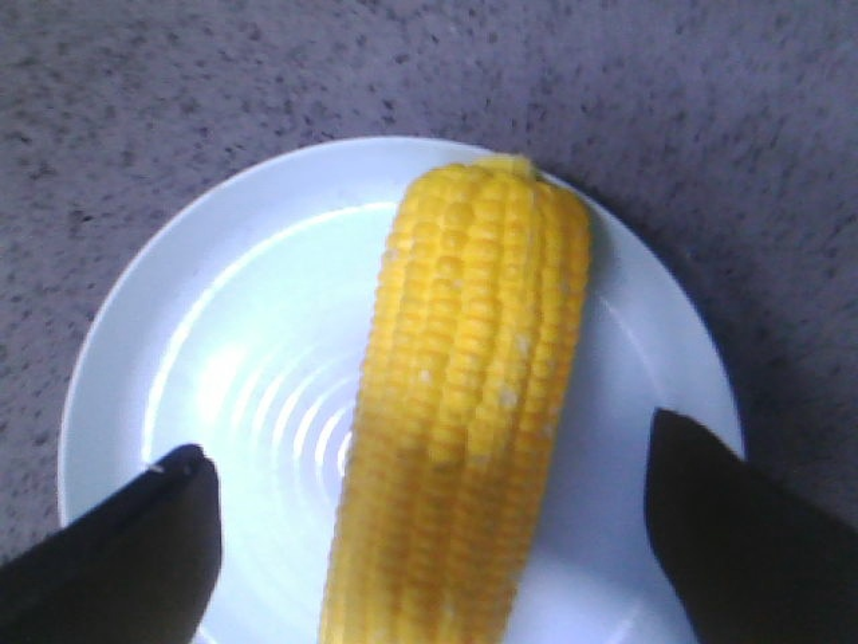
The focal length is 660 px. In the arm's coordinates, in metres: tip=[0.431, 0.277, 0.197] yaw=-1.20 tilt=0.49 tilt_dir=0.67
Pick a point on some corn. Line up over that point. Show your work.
Corn: at (487, 255)
Where the gripper would land: (462, 465)
Offset right in the picture ~ 0.008 m
Offset up in the picture ~ 0.045 m
Picture right, in the arm's axes = (cos(yaw), sin(yaw)) = (cos(-1.20), sin(-1.20)) = (0.362, -0.932)
Picture up, in the arm's axes = (-sin(yaw), cos(yaw)) = (0.932, 0.362)
Move = offset right * picture right + offset up * picture up = 0.008 * (0.362, -0.932) + 0.045 * (0.932, 0.362) = (0.045, 0.009) m
Goal = tip + move = (0.431, 0.277) + (0.045, 0.009) = (0.476, 0.286) m
Distance to move = sqrt(0.045**2 + 0.009**2) = 0.046 m
Already lined up (within 0.02 m)? 0.046 >= 0.02, so no
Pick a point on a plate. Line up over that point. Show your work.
Plate: at (224, 342)
Where the gripper would land: (462, 465)
Offset right in the picture ~ -0.076 m
Offset up in the picture ~ 0.032 m
Picture right, in the arm's axes = (cos(yaw), sin(yaw)) = (cos(-1.20), sin(-1.20)) = (0.362, -0.932)
Picture up, in the arm's axes = (-sin(yaw), cos(yaw)) = (0.932, 0.362)
Move = offset right * picture right + offset up * picture up = -0.076 * (0.362, -0.932) + 0.032 * (0.932, 0.362) = (0.002, 0.082) m
Goal = tip + move = (0.431, 0.277) + (0.002, 0.082) = (0.433, 0.359) m
Distance to move = sqrt(0.002**2 + 0.082**2) = 0.082 m
Already lined up (within 0.02 m)? 0.082 >= 0.02, so no
